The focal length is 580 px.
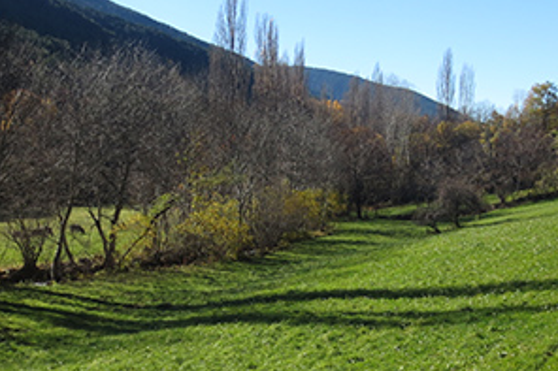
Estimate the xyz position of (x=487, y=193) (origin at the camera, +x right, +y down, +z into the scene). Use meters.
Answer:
(22.55, 0.78, 60.59)

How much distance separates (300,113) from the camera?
52484 mm

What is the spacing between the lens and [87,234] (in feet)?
129

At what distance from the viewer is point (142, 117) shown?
29741 millimetres

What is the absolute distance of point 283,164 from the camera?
43.0 metres

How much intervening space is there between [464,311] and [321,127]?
39.7m

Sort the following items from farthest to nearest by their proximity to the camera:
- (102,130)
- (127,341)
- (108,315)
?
(102,130)
(108,315)
(127,341)

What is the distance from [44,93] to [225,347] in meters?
20.1

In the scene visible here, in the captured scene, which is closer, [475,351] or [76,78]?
[475,351]

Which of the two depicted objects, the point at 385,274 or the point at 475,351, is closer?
the point at 475,351

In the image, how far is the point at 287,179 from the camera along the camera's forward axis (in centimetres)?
4276

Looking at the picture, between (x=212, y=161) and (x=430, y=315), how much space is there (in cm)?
2344

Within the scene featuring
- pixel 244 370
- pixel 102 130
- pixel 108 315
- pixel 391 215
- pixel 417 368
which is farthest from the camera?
pixel 391 215

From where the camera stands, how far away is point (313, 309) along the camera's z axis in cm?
1831

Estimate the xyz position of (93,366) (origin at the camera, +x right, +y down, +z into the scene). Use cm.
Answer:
(-472, 465, 1582)

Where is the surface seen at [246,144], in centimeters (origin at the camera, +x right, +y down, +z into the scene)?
(-215, -294, 4067)

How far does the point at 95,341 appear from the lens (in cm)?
1852

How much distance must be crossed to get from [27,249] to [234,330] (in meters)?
14.9

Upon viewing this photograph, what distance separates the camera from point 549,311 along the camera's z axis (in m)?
13.3

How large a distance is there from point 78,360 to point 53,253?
17.2 metres

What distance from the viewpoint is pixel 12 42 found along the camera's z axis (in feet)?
103

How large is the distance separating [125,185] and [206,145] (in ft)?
25.8

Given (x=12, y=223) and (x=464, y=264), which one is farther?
(x=12, y=223)
